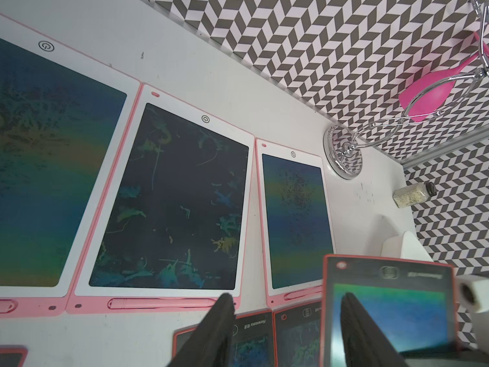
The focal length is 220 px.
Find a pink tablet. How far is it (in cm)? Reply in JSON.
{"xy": [39, 110], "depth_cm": 25.1}
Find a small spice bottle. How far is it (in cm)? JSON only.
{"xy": [413, 194], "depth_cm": 69.2}
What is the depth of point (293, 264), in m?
0.41
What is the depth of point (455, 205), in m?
0.75
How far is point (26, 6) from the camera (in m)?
0.28
